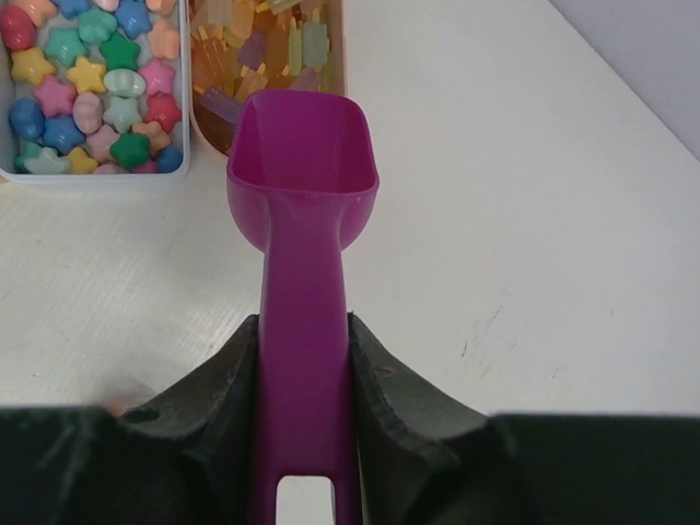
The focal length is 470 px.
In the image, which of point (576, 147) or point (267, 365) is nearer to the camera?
point (267, 365)

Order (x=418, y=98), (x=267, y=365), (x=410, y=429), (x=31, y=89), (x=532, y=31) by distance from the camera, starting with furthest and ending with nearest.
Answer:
(x=532, y=31), (x=418, y=98), (x=31, y=89), (x=267, y=365), (x=410, y=429)

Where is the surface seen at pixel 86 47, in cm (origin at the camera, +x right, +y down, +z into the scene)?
(-16.5, -13.5, 28.1)

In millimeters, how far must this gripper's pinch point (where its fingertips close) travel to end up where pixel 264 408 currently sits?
46

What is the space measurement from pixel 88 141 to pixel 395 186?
22.0cm

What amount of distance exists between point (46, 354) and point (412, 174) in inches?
11.55

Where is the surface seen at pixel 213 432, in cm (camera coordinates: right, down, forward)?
(-1.8, 2.3, 6.2)

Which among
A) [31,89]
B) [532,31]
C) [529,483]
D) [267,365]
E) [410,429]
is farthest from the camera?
[532,31]

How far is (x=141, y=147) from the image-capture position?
27.9 centimetres

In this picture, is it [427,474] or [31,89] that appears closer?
[427,474]

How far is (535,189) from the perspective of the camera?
1.388 feet

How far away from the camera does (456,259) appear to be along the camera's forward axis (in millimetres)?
399

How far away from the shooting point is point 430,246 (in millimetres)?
390

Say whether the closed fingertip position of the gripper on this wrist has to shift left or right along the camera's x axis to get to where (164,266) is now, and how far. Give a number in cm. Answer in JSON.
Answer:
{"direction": "left", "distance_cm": 11.3}

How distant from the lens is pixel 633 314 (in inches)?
18.65

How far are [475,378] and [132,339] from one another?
0.280 m

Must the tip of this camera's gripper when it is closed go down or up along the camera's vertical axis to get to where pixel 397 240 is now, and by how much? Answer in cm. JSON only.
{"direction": "up", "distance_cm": 3.7}

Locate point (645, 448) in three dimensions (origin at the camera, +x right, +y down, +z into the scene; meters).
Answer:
(0.020, 0.013, 0.034)

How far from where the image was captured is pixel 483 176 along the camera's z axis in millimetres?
404

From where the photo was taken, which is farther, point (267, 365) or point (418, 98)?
point (418, 98)

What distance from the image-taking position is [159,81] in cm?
29.2

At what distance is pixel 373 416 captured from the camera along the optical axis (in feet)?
0.254

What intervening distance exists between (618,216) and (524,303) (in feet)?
0.419

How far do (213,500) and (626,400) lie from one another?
1.697 ft

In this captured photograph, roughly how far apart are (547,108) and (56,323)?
16.54 inches

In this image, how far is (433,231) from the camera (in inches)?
15.34

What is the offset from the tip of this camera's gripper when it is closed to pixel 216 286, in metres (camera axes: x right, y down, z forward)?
(-0.081, -0.002, 0.180)
